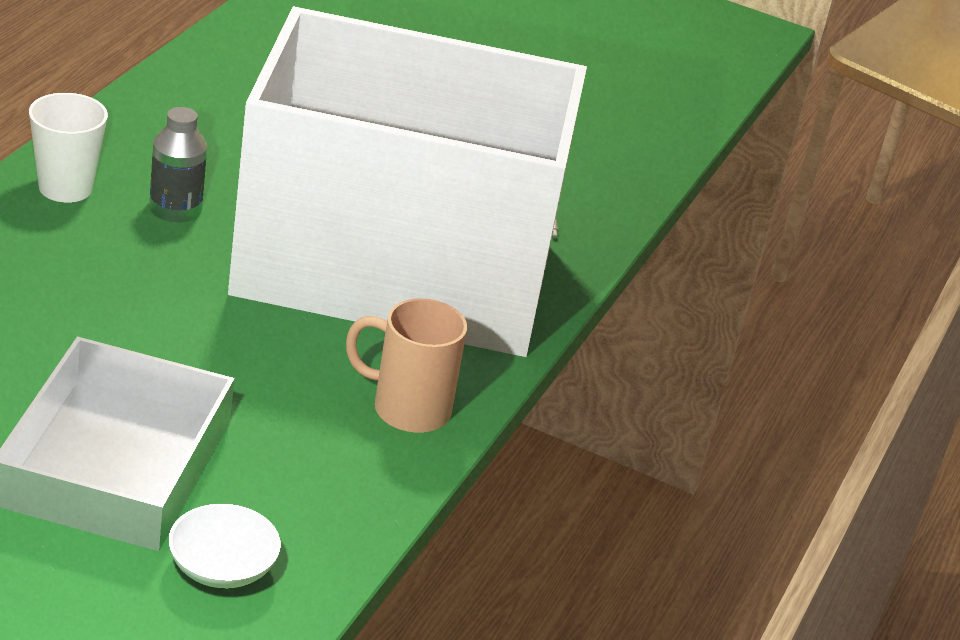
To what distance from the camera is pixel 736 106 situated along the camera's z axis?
8.088 feet

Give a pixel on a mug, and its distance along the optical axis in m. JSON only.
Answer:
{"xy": [414, 363], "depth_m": 1.833}

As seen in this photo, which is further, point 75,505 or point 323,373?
point 323,373

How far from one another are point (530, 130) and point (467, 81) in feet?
0.270

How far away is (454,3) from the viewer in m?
2.570

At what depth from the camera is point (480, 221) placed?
6.282 feet

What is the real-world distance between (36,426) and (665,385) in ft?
4.721

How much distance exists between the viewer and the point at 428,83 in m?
2.056

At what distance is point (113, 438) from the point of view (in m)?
1.805

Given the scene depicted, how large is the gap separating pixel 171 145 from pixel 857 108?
2.428m

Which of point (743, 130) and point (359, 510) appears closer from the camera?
point (359, 510)

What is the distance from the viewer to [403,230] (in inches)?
76.10

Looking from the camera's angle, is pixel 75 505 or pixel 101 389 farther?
pixel 101 389

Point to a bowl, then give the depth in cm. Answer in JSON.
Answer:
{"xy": [224, 545], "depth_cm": 171.6}

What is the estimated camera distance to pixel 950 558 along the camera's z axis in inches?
122.01

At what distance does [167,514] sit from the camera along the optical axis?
170.0 centimetres

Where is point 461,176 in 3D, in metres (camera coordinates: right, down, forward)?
(-0.017, -0.133, 1.889)

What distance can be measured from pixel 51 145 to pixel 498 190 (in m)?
0.474

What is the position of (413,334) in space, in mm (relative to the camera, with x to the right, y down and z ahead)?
(-62, 14, 1898)
